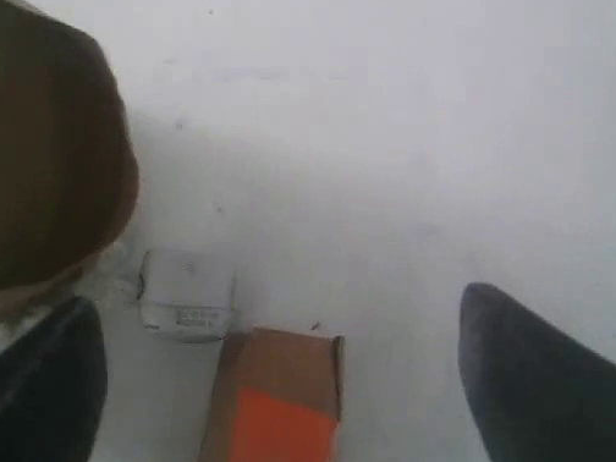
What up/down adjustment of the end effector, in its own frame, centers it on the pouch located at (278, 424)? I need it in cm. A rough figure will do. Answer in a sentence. The up/down offset of the pouch located at (278, 424) from the tool axis, in the gripper's frame, is 12 cm down.
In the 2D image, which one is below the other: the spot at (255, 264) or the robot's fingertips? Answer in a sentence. In the 2D image, the robot's fingertips are below the spot at (255, 264).
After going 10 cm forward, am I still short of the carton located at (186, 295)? yep
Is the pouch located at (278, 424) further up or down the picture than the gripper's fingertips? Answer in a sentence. In the picture, the pouch located at (278, 424) appears further down.
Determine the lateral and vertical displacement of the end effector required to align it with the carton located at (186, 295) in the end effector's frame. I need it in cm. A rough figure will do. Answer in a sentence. To center the carton located at (186, 295) on the tool axis, the gripper moves 4 cm left and 9 cm down.
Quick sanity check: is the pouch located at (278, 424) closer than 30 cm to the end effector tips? yep
